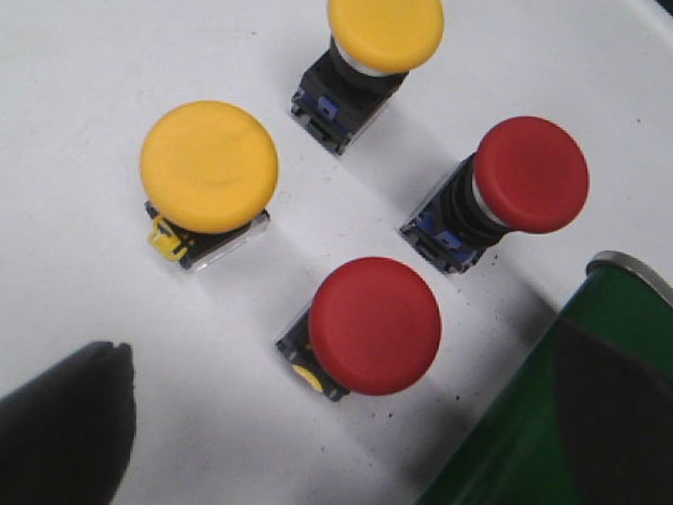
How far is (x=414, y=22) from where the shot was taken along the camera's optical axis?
192mm

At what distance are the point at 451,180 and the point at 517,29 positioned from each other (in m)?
0.110

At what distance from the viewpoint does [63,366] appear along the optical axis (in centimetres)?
8.6

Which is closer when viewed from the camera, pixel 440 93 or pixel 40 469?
pixel 40 469

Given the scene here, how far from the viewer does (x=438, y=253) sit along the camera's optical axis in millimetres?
245

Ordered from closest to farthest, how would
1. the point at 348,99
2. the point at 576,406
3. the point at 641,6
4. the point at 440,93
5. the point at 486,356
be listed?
1. the point at 576,406
2. the point at 348,99
3. the point at 486,356
4. the point at 440,93
5. the point at 641,6

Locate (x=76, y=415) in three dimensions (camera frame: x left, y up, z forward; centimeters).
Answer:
(3.4, -2.1, 8.2)

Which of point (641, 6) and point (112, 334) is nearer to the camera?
point (112, 334)

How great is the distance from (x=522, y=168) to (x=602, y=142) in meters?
0.120

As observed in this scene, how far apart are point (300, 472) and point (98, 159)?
5.57 inches

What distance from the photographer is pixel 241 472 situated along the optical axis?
225 millimetres

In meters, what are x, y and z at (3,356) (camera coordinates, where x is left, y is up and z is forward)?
(0.116, -0.036, 0.216)

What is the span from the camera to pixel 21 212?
0.745 feet

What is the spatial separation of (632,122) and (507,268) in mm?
102

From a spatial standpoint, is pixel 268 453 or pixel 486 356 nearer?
pixel 268 453

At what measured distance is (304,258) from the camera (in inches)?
9.70

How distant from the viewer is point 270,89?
25.7 cm

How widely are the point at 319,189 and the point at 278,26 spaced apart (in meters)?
0.075

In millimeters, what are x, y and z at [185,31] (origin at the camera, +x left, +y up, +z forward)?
(63, 92, 254)

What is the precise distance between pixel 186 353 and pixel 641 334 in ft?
0.514

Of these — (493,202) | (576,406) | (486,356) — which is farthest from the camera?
(486,356)

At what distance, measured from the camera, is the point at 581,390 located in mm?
96

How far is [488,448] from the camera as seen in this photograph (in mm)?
179
